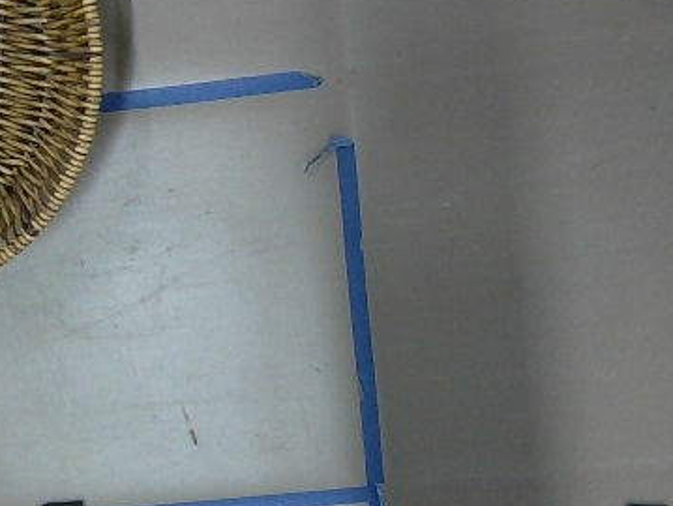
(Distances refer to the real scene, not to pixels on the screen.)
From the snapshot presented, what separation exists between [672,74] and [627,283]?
11.2 centimetres

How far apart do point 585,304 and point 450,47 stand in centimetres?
15.7

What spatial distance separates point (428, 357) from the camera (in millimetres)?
487

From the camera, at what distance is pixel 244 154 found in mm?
458

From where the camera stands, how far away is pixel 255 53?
1.467 feet

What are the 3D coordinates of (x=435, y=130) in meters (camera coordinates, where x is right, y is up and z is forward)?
(0.051, 0.064, 0.460)

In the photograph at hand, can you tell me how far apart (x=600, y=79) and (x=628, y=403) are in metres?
0.179

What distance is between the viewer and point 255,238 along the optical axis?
0.468 meters

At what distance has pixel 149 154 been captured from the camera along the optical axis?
45.5 cm

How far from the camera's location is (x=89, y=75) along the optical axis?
0.410 metres

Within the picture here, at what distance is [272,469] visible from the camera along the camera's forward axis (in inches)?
19.60

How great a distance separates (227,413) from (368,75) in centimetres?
20.0

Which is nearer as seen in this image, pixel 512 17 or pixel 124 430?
pixel 512 17

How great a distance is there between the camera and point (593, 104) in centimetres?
46.0

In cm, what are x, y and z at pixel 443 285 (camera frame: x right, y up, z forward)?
(5.7, -1.8, 47.8)

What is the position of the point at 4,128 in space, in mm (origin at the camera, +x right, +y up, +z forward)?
(-171, 64, 441)

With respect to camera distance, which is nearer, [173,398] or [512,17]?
[512,17]

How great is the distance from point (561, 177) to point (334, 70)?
0.132 metres

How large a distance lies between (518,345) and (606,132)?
0.403 feet

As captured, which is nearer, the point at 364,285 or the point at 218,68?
the point at 218,68

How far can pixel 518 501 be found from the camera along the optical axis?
50.8cm
